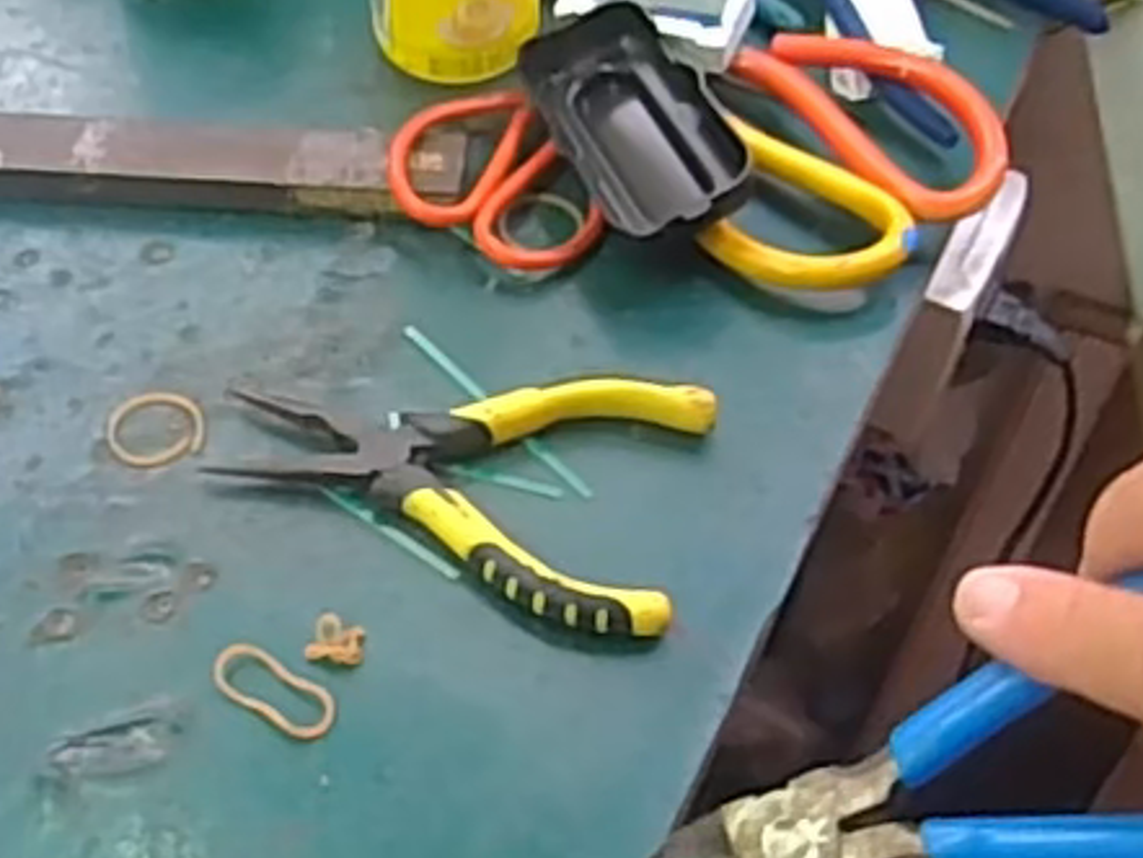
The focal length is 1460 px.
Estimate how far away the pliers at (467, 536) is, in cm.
44.6
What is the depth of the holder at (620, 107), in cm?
51.1
